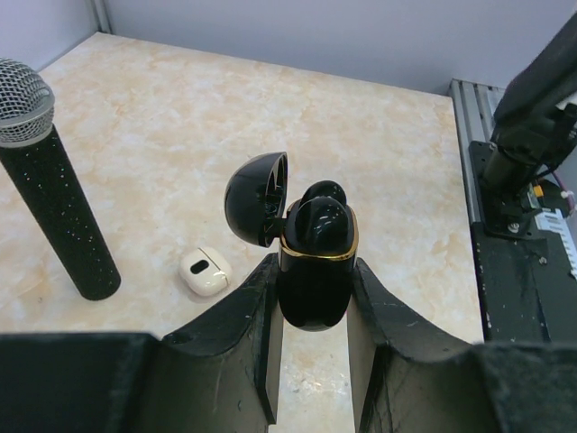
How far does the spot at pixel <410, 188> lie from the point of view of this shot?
Roughly 53.4 cm
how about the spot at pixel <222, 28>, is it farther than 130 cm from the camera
Nope
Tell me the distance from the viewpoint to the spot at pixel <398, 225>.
Roughly 48.4 cm
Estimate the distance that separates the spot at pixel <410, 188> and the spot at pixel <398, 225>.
Roughly 7.9 cm
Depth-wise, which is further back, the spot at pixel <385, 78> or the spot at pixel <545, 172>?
The spot at pixel <385, 78>
